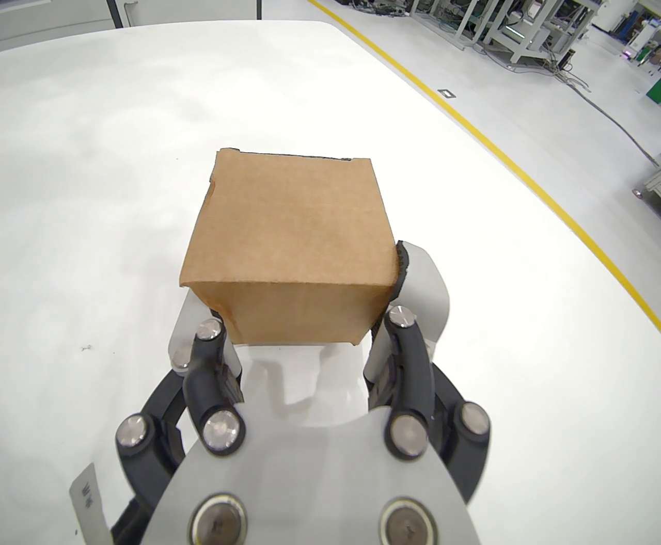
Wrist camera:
distance from the point at (412, 41) to the cardboard carton near (288, 233)?
I'd say 328.1 cm.
The point at (113, 418) and the point at (67, 475): distance?
Around 3.4 cm.
How far does the point at (426, 206) sit from the point at (153, 437)?
~26.6 cm
